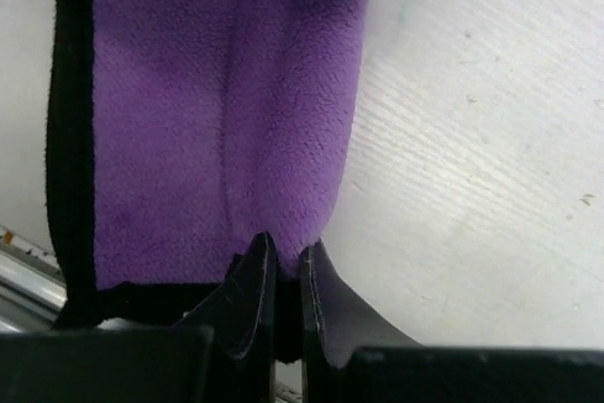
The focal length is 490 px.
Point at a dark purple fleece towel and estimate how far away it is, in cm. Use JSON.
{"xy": [227, 50], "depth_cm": 16.2}
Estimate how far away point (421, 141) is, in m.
0.177
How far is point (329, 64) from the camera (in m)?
0.149
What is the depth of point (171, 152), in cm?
16.1
